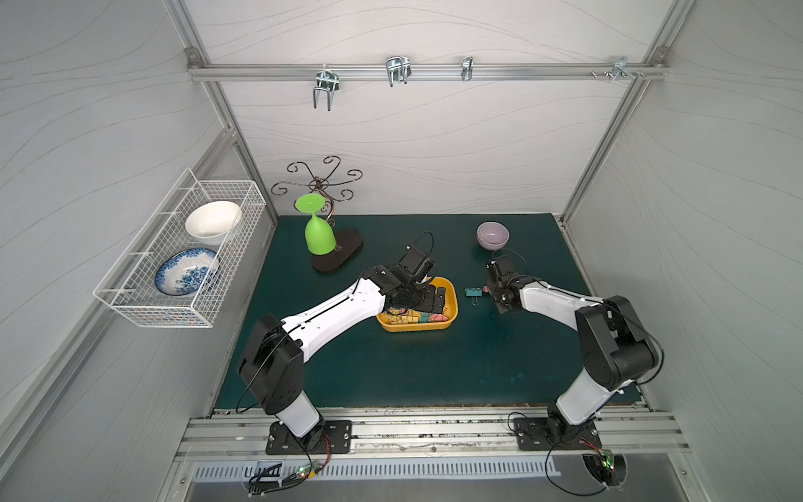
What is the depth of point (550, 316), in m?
0.61
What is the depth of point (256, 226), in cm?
77.1
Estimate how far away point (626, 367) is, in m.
0.47
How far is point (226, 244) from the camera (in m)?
0.65
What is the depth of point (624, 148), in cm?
96.1
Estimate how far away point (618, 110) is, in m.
0.93
